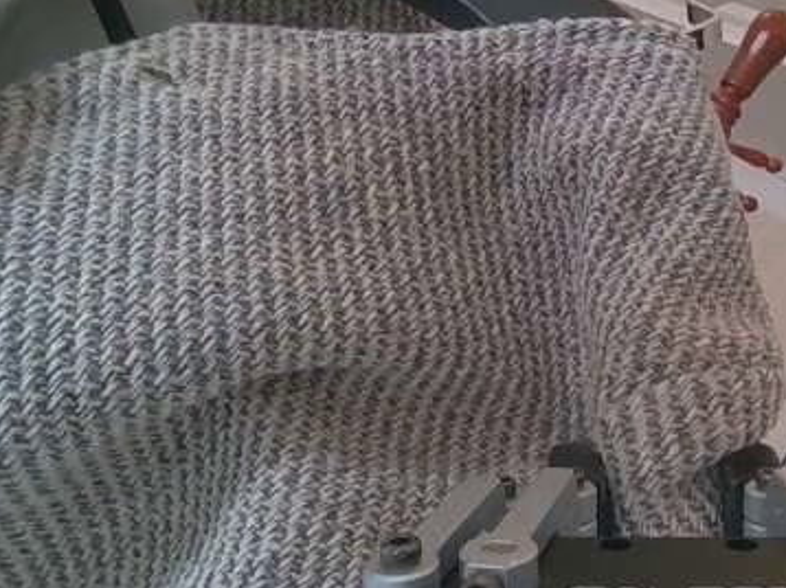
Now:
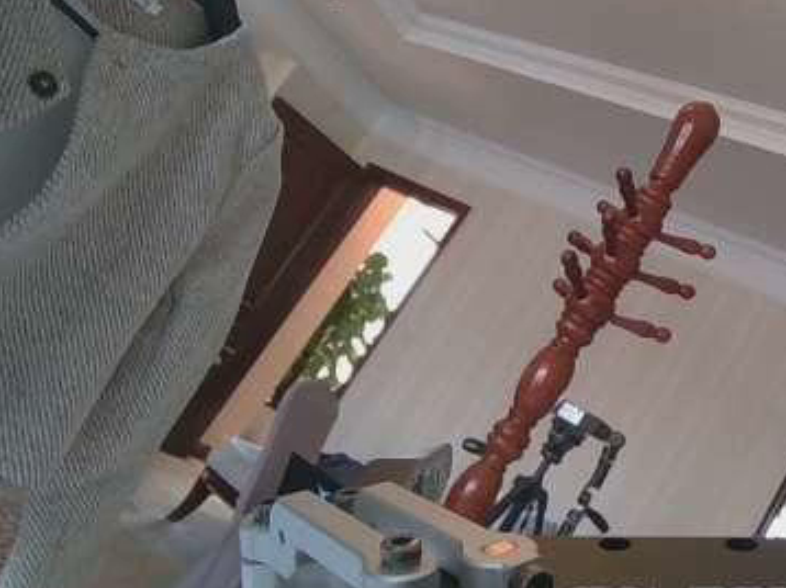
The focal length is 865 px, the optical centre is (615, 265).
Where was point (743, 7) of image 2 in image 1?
out of view
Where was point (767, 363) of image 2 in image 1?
out of view
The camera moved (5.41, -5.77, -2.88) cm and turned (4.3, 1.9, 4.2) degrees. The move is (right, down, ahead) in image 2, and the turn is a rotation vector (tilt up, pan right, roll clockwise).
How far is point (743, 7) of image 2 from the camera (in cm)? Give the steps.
Match in image 1: out of view, so can't triangulate
Depth by eye: about 278.9 cm
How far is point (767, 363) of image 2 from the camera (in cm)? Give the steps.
Match in image 1: out of view, so can't triangulate
Depth by eye: about 393.5 cm
